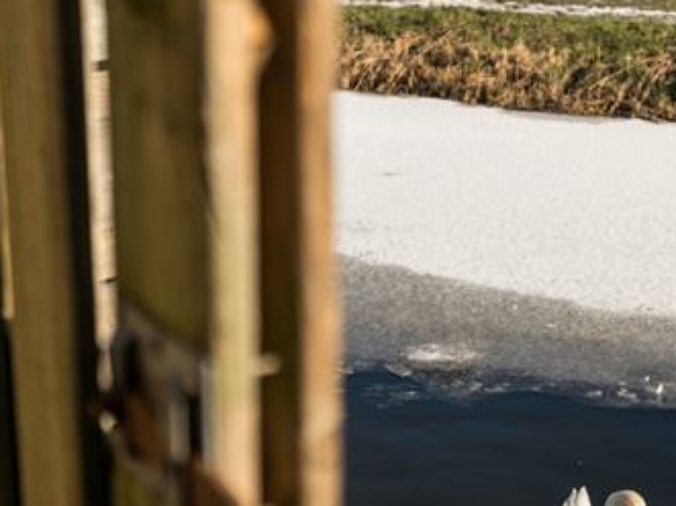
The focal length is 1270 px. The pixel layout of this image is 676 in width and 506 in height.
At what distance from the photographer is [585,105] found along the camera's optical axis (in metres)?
17.8

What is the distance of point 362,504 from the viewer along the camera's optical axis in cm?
673

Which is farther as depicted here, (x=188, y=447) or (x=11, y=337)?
(x=11, y=337)

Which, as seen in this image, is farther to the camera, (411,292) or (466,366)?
(411,292)

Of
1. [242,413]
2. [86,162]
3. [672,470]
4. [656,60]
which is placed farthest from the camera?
[656,60]

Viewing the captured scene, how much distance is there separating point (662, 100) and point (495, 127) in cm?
252

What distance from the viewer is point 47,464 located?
4.41 feet

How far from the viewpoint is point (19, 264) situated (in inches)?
53.9

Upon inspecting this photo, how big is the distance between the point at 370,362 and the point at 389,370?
19cm

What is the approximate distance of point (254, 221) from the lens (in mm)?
944

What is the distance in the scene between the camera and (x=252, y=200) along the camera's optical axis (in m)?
0.93

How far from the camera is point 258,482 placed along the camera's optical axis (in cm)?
101

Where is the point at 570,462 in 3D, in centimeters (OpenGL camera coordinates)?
(133, -120, -716)

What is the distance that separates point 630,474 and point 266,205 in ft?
20.9

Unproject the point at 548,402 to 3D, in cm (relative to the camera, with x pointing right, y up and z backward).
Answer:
(131, -94, -784)

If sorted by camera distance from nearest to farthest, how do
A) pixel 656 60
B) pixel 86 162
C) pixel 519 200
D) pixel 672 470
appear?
1. pixel 86 162
2. pixel 672 470
3. pixel 519 200
4. pixel 656 60

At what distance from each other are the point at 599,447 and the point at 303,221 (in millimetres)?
6668

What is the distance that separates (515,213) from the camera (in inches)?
491

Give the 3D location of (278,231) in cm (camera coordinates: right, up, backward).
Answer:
(-4, 2, -97)

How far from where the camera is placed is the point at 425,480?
273 inches

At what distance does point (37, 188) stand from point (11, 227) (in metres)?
0.11

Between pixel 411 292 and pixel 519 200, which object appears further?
pixel 519 200

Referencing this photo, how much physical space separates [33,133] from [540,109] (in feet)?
56.6
